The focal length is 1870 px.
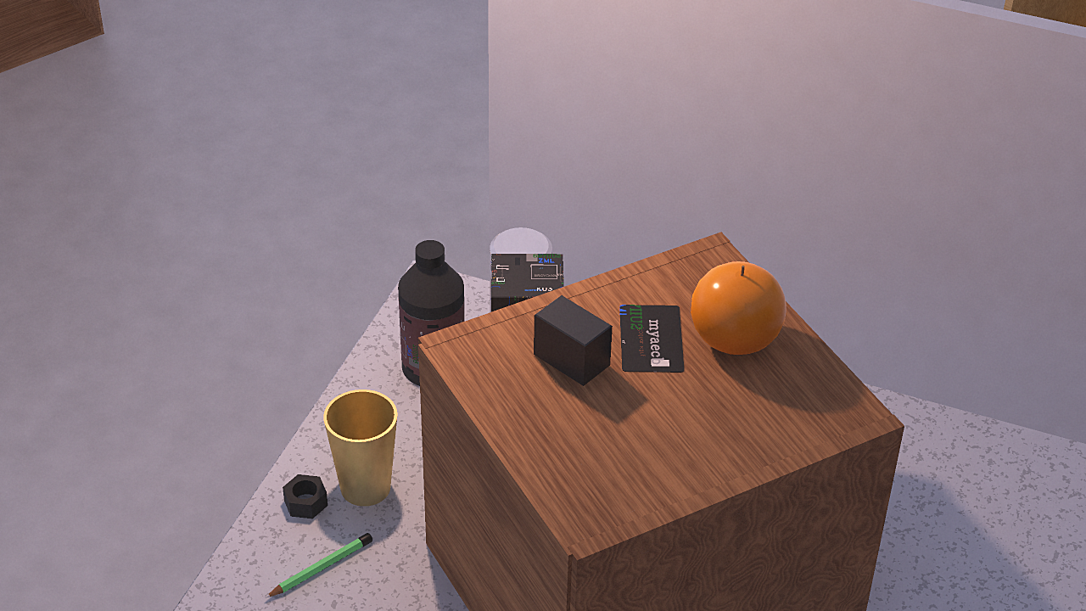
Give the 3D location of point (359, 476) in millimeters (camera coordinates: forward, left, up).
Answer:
(1826, 179, -167)

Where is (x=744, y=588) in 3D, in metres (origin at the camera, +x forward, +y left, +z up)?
(1.618, -0.174, -0.244)

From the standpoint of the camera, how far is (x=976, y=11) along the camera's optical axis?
1.966 meters

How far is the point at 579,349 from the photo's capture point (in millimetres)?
1589

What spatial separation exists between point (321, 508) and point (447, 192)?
4.956ft

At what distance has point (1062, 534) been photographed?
1.850 m

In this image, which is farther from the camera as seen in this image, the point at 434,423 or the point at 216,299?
the point at 216,299

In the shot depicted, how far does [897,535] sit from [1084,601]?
7.32 inches

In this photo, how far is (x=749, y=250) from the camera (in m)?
2.280

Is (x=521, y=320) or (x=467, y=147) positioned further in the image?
(x=467, y=147)

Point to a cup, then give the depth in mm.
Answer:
(362,444), 1789 mm

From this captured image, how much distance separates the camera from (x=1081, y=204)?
206.2cm

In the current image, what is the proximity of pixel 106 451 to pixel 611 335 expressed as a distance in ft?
4.703

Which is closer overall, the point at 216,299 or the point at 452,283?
the point at 452,283

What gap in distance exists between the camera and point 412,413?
1960mm

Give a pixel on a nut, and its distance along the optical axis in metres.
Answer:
(304, 488), 1.868 metres

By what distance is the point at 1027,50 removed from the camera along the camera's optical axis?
196.6cm

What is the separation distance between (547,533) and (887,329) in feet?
2.935

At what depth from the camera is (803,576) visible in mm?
1654
